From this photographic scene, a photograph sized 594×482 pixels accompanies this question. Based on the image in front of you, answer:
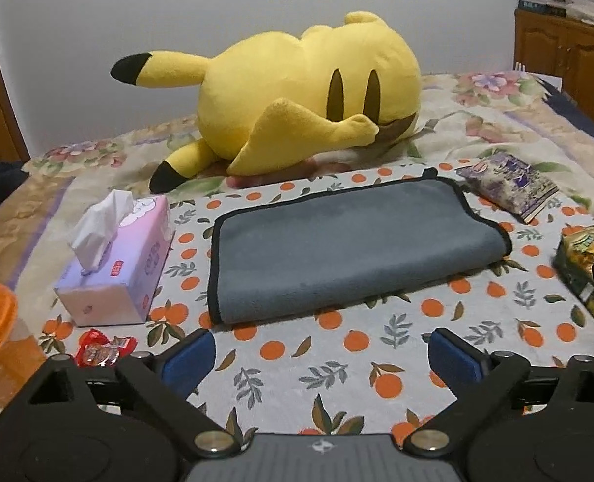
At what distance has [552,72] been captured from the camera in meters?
1.27

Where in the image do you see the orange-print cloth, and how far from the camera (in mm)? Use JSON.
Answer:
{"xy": [321, 360], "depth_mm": 281}

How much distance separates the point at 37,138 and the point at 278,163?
1.67 meters

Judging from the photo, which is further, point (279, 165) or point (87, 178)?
point (87, 178)

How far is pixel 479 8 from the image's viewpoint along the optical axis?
4.482 ft

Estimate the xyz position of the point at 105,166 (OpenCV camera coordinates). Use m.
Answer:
(-0.422, -0.164, 0.713)

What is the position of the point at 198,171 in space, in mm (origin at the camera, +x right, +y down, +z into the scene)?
(-175, -124, 627)

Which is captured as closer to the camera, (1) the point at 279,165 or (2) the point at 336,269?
(2) the point at 336,269

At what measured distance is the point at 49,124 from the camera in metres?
1.45

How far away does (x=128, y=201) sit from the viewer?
0.39 metres

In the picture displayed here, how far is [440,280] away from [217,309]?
8.25 inches

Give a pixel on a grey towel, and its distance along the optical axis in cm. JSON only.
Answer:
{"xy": [350, 247], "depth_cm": 36.7}

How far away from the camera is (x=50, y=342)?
316 millimetres

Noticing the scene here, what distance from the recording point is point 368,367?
26.9 cm

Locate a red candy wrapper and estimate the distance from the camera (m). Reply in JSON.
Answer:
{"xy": [102, 350], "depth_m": 0.297}

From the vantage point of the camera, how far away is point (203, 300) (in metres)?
0.35

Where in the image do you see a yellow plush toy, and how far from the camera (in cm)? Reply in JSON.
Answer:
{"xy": [306, 95], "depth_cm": 53.5}

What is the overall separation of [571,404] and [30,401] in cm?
12.9

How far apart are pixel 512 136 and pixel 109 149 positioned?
0.90 metres

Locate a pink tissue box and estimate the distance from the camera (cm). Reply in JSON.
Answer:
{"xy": [120, 262], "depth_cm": 32.3}

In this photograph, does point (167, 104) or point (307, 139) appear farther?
point (167, 104)

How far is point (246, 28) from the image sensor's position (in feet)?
4.50
